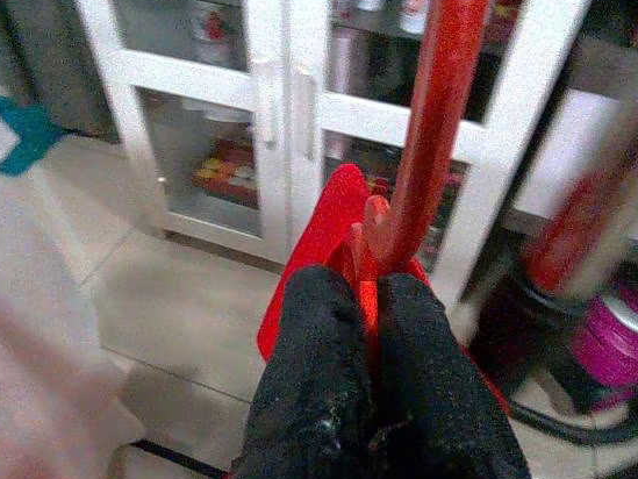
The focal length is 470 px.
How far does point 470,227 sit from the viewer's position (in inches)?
31.71

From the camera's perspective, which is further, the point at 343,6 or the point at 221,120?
the point at 221,120

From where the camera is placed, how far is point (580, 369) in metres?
0.867

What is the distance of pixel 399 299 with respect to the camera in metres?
0.077

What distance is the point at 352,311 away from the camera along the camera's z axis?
0.075 meters

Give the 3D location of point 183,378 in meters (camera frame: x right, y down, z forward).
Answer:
(-0.266, 0.270, 0.904)

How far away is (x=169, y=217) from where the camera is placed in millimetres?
1096

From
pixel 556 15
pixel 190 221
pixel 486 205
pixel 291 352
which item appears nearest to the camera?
pixel 291 352

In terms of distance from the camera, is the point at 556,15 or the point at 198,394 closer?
the point at 556,15

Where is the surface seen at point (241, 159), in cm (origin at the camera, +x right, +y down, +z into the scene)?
(-17.0, -17.2, 101.1)

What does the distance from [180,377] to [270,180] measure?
16.49 inches

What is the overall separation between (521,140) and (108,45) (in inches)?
27.78

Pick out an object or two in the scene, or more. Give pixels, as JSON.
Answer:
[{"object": "red hanger", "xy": [439, 124]}]

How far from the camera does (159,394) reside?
0.882m

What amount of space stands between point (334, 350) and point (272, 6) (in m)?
0.694

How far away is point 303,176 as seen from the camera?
858mm

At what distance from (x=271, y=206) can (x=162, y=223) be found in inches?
13.05

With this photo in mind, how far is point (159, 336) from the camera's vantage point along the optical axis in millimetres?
958
